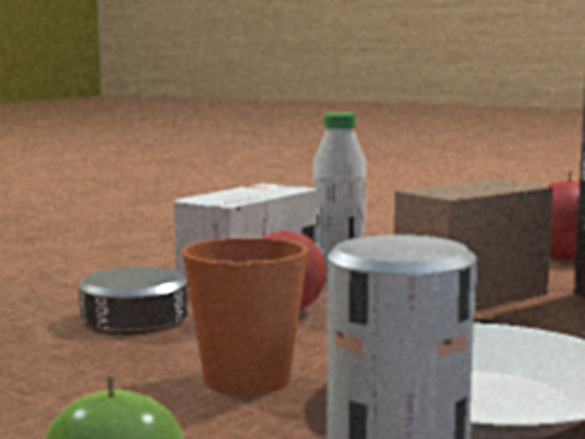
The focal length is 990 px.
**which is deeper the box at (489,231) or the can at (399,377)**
The box.

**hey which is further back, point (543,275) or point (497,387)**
Point (543,275).

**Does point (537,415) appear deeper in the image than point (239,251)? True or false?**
False.

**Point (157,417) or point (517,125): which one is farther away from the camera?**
Point (517,125).

